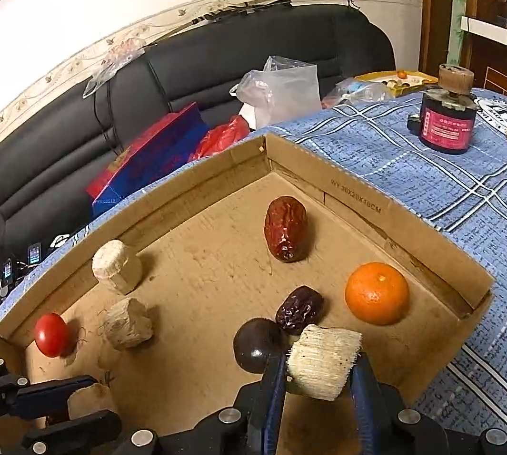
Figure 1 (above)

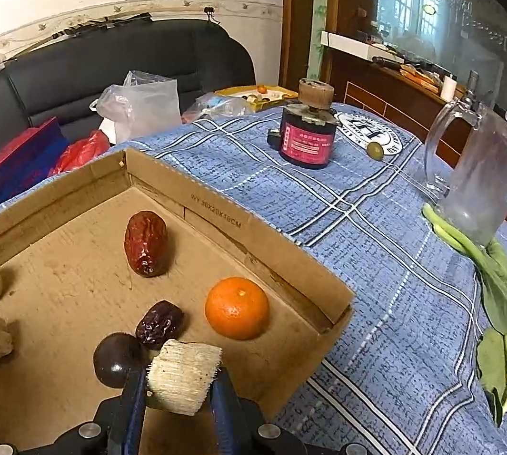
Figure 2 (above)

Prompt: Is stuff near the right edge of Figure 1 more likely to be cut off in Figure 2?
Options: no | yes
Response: no

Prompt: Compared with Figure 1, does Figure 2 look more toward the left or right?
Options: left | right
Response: right

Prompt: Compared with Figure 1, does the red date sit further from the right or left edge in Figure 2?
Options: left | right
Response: right

